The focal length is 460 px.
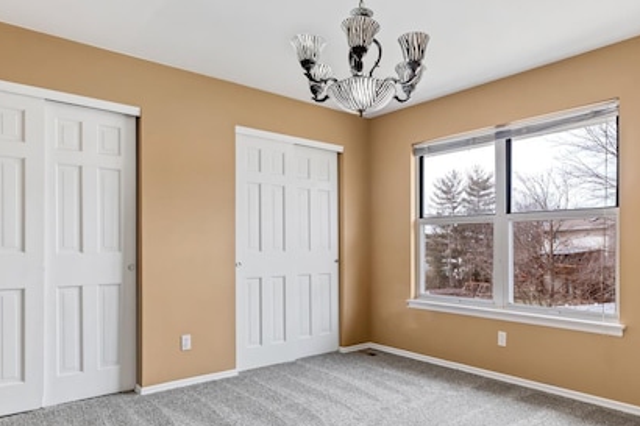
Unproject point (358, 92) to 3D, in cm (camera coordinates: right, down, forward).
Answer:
(20, -59, 234)

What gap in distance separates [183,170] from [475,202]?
255 cm

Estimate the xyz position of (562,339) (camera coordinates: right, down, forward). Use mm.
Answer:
(1847, 964, 3314)

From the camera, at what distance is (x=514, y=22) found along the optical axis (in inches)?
117

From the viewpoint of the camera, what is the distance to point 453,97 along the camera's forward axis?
14.1ft

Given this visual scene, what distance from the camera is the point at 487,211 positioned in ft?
13.2

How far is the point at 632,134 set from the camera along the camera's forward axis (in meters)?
3.06

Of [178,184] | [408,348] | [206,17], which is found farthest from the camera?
[408,348]

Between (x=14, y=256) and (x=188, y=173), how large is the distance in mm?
1341

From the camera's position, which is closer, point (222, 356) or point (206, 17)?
point (206, 17)

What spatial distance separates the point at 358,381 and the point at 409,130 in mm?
2517

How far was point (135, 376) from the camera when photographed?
3586 mm

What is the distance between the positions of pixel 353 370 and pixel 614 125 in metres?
2.84

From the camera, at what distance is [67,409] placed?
10.3 feet

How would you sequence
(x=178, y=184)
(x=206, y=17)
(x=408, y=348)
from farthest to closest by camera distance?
(x=408, y=348)
(x=178, y=184)
(x=206, y=17)

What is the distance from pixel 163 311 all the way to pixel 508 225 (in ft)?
9.61

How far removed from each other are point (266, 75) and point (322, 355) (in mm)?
2697

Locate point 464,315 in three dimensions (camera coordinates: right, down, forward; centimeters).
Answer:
(131, 94, 403)

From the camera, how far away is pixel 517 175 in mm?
3856

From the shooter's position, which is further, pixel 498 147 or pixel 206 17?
pixel 498 147

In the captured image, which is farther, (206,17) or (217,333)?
(217,333)

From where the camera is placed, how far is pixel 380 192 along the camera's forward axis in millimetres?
5011

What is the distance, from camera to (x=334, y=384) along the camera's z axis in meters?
3.62
